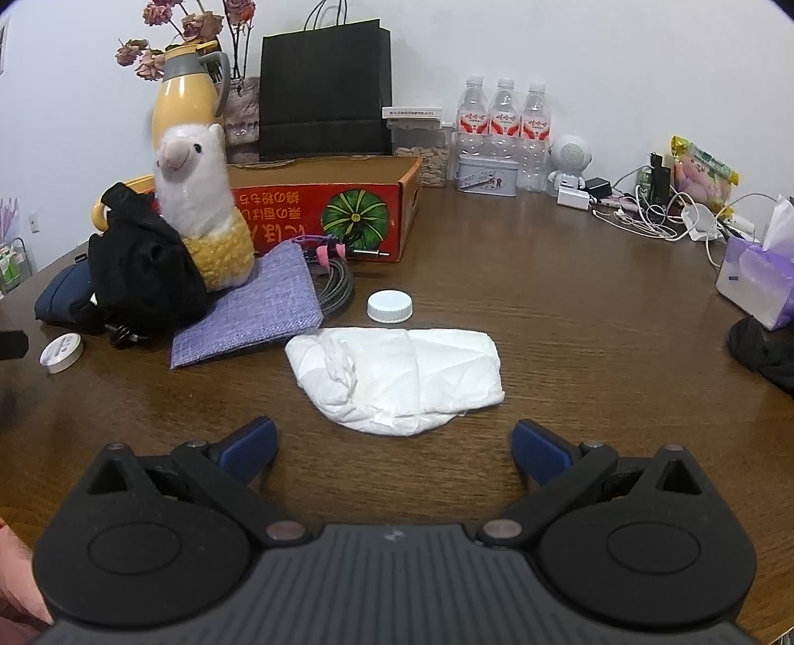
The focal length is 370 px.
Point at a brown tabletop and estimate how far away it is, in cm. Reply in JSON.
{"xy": [546, 278], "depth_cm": 30.5}
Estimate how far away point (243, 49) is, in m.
0.539
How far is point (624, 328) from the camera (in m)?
0.238
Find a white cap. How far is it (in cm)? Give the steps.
Location: (390, 306)
Edge pixels: (366, 307), (413, 307)
Apparent span = 413 - 366 = 47 px
Real span ~ 3.0 cm
Distance from the camera = focal length * real span / apparent span = 370 * 3.0 / 47 = 23.6 cm
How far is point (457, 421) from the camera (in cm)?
16.6
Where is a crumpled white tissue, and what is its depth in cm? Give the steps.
Location: (402, 377)
Edge pixels: (296, 380), (502, 383)
Apparent span = sqrt((502 - 296)**2 + (383 - 380)**2) = 206 px
Real span ~ 10.3 cm
Distance from the camera = focal length * real span / apparent span = 370 * 10.3 / 206 = 18.5 cm
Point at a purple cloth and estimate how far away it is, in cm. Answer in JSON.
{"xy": [248, 310], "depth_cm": 21.3}
